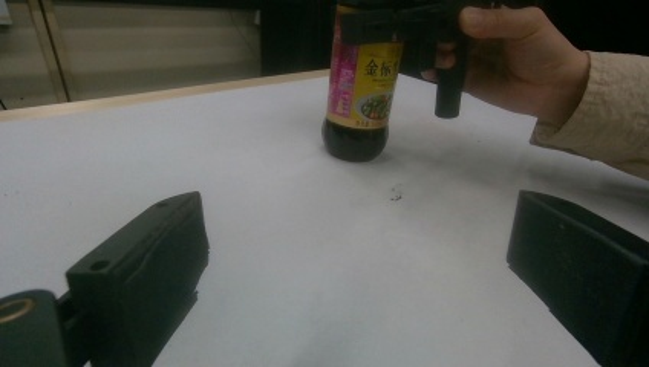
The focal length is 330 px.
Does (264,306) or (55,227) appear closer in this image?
(264,306)

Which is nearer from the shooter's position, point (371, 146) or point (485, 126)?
point (371, 146)

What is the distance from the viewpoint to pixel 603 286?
6.5cm

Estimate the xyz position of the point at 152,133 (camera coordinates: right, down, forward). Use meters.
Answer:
(-0.170, -0.049, 0.326)

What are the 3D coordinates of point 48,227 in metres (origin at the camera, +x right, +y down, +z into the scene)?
(-0.170, 0.027, 0.202)

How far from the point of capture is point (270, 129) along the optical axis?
36.8cm

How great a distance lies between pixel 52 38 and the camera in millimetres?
1147

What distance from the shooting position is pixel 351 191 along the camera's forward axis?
0.28 meters

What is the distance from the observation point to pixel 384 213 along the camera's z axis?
0.841ft

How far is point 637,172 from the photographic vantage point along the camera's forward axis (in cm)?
29.3

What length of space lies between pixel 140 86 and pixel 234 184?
1.44m

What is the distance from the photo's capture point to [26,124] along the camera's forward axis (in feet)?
1.02

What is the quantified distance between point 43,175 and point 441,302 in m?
0.29

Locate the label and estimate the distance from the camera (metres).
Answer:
(366, 84), 0.279 metres

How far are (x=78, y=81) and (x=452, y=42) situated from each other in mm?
1464

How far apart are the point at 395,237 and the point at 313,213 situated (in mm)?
62

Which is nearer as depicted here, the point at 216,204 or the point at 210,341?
the point at 210,341

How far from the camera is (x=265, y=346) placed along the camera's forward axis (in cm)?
15.4
